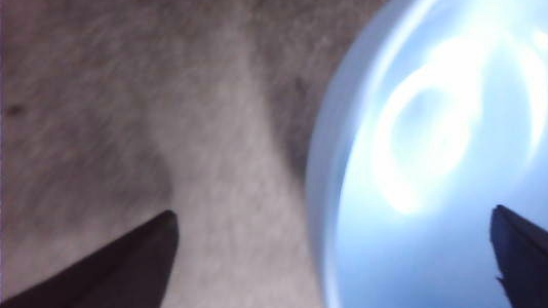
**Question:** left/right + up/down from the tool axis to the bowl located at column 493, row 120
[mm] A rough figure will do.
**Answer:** Right 54 millimeters / up 10 millimeters

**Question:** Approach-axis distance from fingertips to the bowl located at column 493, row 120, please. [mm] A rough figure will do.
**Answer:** 46 millimeters

